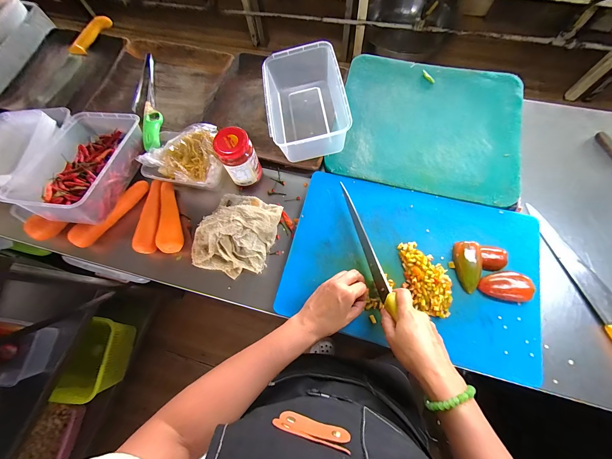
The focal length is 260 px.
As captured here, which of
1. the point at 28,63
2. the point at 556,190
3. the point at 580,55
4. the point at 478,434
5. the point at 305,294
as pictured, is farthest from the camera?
the point at 580,55

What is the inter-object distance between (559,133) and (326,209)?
529mm

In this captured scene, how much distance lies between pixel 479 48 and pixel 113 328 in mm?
2468

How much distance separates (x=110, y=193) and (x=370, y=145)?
550 millimetres

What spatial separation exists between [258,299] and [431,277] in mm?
317

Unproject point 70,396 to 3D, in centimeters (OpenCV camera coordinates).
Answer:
(-80.3, 56.9, 88.7)

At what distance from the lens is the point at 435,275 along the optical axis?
460 millimetres

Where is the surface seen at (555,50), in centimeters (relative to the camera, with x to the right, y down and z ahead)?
(144.2, -103.2, 150.0)

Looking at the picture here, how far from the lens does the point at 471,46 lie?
5.457 ft

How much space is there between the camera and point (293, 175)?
0.581 m

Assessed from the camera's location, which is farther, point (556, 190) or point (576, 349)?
point (556, 190)

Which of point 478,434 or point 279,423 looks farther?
point 478,434

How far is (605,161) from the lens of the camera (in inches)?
21.13

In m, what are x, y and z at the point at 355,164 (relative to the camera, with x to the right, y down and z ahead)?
(0.104, -0.137, 0.551)

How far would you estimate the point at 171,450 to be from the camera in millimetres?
266

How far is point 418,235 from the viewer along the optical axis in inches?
19.83

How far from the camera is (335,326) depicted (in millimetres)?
391

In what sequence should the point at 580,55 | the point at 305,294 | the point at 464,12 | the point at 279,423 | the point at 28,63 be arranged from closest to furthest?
the point at 279,423 < the point at 305,294 < the point at 28,63 < the point at 580,55 < the point at 464,12

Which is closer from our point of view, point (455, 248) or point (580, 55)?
point (455, 248)

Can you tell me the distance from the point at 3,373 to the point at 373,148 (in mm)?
1236

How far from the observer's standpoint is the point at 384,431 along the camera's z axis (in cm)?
26.8

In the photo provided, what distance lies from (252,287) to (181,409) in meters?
0.229

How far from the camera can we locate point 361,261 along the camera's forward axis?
48.7 centimetres
